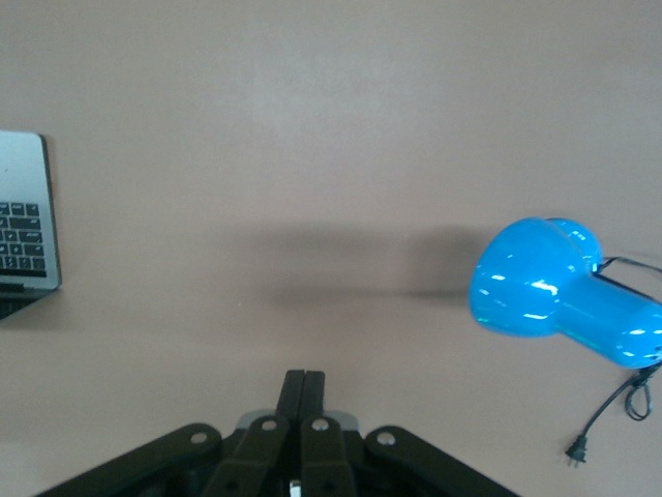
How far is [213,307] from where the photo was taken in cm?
58.1

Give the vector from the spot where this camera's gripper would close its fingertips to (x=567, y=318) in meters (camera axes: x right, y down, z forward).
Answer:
(0.196, -0.006, 0.152)

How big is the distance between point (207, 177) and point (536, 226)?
1.320 feet

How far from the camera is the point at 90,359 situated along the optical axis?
0.596 m

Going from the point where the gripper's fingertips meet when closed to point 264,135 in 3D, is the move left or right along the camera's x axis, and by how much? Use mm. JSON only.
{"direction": "left", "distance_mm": 80}

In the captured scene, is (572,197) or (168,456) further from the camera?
(572,197)

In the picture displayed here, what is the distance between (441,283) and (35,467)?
2.312 ft

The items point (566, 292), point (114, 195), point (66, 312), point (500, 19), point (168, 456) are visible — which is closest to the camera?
point (168, 456)

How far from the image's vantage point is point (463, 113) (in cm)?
52.4

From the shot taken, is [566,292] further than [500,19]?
No

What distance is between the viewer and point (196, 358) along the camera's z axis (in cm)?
59.8

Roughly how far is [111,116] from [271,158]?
8.42 inches

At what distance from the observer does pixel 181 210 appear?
54.7 centimetres

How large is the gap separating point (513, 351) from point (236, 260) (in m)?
0.436

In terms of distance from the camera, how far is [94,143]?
52.4 centimetres

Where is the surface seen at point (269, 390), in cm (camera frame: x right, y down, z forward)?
(-9.9, 21.6, 61.4)

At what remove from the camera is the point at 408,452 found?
103mm

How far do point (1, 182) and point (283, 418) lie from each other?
600 millimetres

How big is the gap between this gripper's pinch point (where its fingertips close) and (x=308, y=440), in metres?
0.054

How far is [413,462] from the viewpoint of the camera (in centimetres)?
9.9

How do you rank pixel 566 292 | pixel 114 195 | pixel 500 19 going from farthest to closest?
pixel 114 195 → pixel 500 19 → pixel 566 292

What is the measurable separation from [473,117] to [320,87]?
0.205 meters

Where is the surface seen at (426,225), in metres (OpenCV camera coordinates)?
(0.130, -0.035, 0.558)

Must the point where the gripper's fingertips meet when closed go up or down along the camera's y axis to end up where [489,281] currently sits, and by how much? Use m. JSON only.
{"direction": "up", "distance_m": 0.033}

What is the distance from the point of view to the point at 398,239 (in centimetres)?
56.2

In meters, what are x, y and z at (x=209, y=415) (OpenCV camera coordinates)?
(-0.194, 0.259, 0.622)

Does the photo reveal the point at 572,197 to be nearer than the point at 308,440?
No
